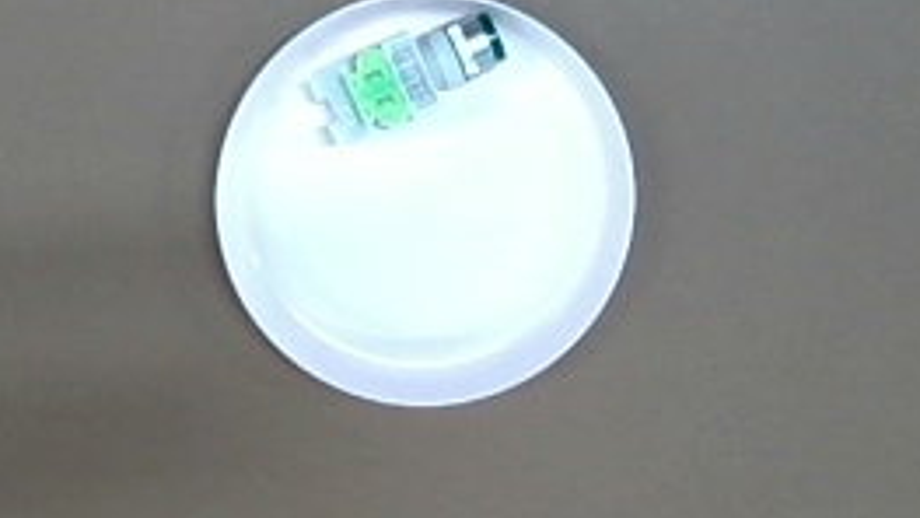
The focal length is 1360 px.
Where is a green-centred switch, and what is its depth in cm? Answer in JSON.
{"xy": [400, 82], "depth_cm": 57.9}
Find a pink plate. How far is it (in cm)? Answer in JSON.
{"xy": [428, 337], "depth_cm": 61.6}
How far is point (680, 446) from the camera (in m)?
0.623
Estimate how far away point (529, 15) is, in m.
0.605
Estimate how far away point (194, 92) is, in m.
0.610
